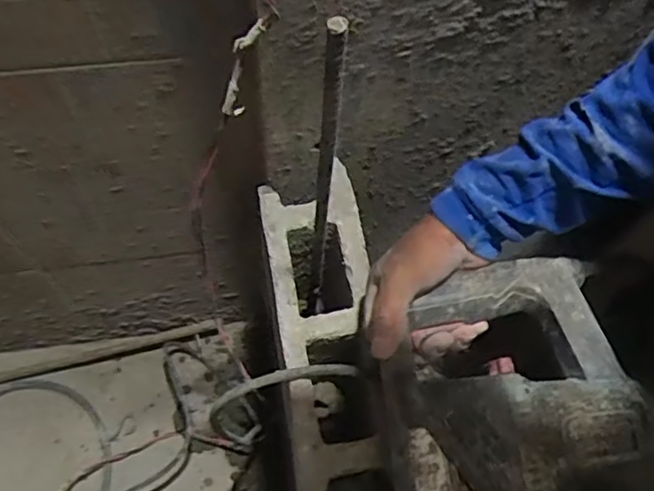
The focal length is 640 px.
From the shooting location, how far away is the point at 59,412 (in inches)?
45.71

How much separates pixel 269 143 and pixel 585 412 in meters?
0.37

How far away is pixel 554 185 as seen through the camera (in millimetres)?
433

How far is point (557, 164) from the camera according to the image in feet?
1.38

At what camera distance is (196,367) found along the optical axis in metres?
1.20

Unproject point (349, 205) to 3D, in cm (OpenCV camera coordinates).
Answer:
(2.2, -4.0, 62.2)

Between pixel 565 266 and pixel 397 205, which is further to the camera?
pixel 397 205

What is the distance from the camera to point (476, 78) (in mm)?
582

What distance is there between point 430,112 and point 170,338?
74.9 cm

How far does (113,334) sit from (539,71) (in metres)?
0.89

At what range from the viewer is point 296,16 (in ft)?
1.58

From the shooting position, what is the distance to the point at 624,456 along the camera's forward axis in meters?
0.43

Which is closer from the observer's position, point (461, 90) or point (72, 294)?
point (461, 90)

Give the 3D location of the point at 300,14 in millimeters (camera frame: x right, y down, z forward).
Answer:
(-20, -175, 480)

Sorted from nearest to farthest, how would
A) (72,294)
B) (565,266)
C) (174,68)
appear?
(565,266), (174,68), (72,294)

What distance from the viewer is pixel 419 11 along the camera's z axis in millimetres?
493

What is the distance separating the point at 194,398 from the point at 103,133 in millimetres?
666

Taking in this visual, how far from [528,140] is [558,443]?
20.6cm

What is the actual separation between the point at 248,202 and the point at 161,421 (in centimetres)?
55.3

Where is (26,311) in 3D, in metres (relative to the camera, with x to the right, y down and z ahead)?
(-0.483, 0.106, 1.022)

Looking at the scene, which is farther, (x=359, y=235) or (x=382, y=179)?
(x=382, y=179)

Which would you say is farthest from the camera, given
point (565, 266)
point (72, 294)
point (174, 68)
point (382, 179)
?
point (72, 294)

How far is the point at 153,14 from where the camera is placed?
510mm
